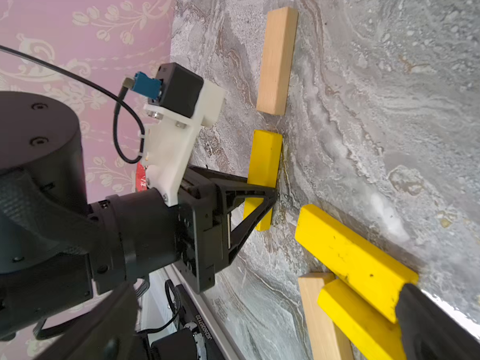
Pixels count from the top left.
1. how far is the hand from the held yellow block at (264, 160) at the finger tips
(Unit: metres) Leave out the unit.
0.171
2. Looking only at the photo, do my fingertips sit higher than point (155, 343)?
yes
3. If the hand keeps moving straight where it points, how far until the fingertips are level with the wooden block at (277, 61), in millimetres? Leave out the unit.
191
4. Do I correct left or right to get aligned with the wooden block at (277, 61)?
right
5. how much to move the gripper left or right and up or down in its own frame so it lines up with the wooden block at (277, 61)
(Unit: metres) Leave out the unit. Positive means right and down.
0.011, -0.044
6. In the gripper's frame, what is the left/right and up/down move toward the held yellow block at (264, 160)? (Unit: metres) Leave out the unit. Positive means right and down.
-0.001, 0.040
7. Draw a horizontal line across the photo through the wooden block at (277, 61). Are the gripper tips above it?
no
